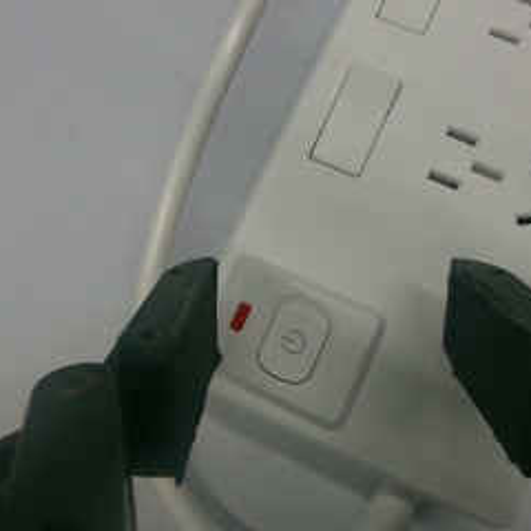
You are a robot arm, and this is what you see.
In top-left-origin pixel coordinates, is the y of the white power strip minus the y of the power button at (297, 332) negative or positive?
=> negative
Which way should the white power strip slide to reach the nearer side edge of the photo, right or left?
=> right
After the wrist spins the camera half a turn around its viewing axis, where would the white power strip be relative to the power button at (297, 332): left or right?
=> left
